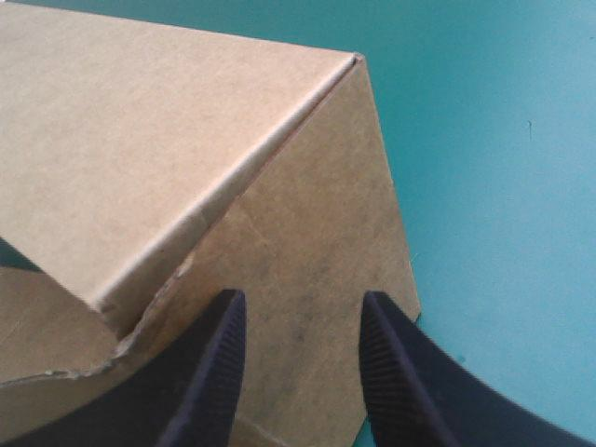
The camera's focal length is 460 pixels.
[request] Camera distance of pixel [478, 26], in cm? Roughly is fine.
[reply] Approx. 38 centimeters.
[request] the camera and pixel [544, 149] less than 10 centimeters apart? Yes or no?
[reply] No.
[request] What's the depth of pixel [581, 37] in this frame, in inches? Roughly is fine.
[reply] Approx. 14 inches.
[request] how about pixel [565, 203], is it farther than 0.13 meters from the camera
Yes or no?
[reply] Yes.
